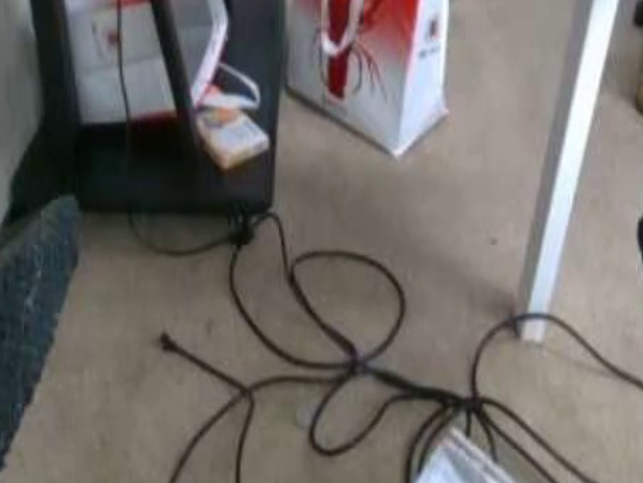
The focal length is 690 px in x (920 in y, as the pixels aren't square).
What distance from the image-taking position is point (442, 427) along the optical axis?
2.922 ft

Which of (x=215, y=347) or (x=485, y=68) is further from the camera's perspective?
(x=485, y=68)

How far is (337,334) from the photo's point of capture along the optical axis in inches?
39.13

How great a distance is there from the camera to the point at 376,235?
3.790 ft

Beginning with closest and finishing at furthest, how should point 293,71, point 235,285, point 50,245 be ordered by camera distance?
1. point 50,245
2. point 235,285
3. point 293,71

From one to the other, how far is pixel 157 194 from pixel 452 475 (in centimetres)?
70.1

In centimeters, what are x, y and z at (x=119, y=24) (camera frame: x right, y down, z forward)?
(-31.7, -25.4, 104.7)

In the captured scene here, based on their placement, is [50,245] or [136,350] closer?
[50,245]

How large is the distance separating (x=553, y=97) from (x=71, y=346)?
106.5cm

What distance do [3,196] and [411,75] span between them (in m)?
0.709

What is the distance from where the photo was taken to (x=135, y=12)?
41.11 inches

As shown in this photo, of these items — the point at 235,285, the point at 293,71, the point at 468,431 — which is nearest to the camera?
the point at 468,431

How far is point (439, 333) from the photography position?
1012mm

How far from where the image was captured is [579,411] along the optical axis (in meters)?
0.916

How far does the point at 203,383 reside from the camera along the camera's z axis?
36.61 inches

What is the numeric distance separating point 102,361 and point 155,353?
0.071 meters

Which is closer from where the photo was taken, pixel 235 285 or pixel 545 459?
pixel 545 459

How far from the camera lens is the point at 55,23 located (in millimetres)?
1002

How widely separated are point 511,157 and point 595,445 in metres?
0.553

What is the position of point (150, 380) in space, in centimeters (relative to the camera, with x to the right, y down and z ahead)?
(-23.3, 14.0, 93.0)

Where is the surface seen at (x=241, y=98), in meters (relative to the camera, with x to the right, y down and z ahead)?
(-0.143, -0.189, 1.195)

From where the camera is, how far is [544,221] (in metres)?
0.917

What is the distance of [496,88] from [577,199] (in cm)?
34.2
